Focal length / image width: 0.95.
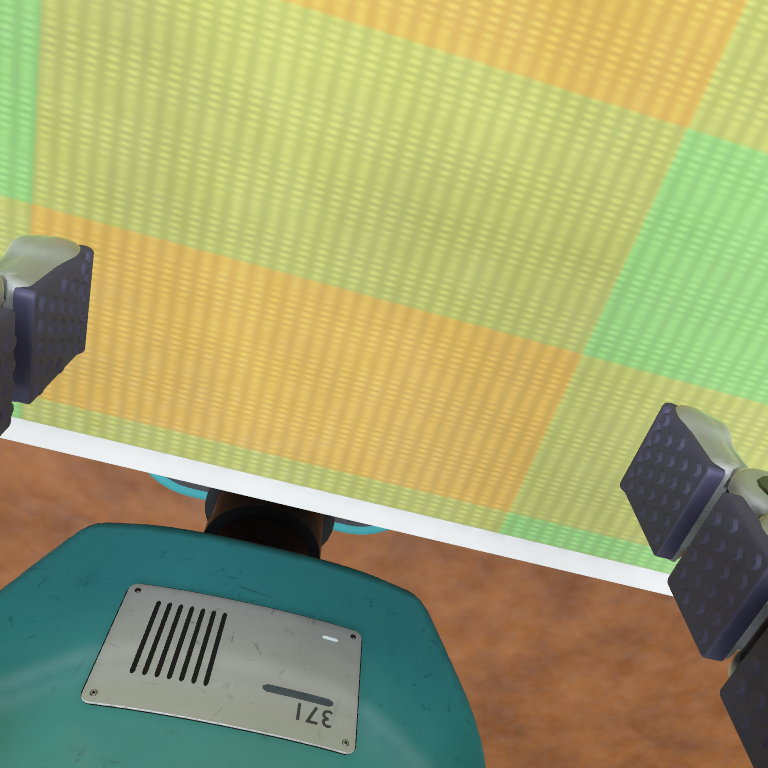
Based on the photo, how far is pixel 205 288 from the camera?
16.48 inches

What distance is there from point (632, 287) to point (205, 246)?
24.1cm

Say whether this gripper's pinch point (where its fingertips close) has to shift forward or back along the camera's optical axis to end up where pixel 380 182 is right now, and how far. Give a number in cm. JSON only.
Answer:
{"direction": "forward", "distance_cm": 23.8}

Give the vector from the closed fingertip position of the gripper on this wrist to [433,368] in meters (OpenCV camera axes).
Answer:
(0.031, -0.007, 0.291)

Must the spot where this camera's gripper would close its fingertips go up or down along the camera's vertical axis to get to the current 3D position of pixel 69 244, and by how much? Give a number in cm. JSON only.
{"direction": "up", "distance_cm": 2.3}

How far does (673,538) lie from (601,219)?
0.948 feet

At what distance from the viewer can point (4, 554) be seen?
1.578 m

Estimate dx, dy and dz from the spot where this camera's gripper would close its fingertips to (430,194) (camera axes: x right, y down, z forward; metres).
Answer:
(0.026, -0.099, 0.240)

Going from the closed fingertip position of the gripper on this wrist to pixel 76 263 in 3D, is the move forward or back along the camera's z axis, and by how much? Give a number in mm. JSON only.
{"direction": "back", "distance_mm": 19}

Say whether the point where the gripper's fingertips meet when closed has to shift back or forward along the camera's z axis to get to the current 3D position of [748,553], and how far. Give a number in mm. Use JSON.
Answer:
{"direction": "back", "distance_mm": 36}

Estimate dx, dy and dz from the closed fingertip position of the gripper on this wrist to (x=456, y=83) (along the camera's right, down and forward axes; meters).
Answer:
(0.037, -0.147, 0.213)

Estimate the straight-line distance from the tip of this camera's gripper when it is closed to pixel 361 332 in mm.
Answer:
282

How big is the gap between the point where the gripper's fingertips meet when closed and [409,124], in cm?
25.9

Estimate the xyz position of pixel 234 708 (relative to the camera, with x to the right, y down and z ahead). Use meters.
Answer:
(-0.096, 0.209, 0.471)

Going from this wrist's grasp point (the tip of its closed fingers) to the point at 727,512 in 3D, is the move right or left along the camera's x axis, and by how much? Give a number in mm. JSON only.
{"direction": "right", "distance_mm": 59}

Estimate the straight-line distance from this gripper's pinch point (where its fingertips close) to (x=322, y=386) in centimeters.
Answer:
30.1

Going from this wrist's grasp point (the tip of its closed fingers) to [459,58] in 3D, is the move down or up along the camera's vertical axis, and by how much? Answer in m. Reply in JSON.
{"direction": "up", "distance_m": 0.157}

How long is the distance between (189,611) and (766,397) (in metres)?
0.413

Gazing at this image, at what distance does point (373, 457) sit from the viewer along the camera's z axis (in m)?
0.473

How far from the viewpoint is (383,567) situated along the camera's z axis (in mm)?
1572
